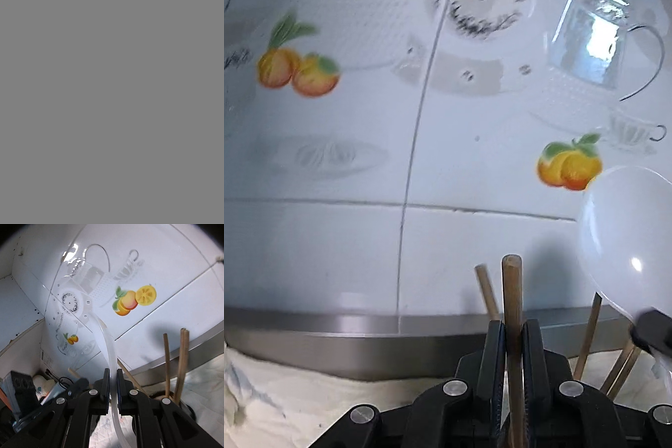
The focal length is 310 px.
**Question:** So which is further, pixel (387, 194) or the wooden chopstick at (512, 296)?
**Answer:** Pixel (387, 194)

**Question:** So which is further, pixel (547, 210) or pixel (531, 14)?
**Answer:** Pixel (547, 210)

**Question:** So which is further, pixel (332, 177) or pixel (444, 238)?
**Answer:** Pixel (444, 238)

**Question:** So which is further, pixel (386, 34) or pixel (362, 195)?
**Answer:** Pixel (362, 195)

